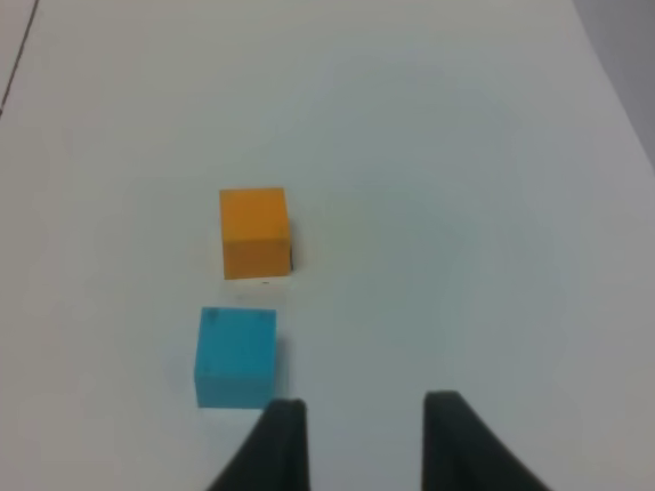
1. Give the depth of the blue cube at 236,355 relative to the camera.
35.6 cm.
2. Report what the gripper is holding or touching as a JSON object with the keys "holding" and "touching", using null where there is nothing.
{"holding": null, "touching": null}
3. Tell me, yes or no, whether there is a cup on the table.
No, there isn't a cup.
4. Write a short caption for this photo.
Two colored blocks on a pale tabletop
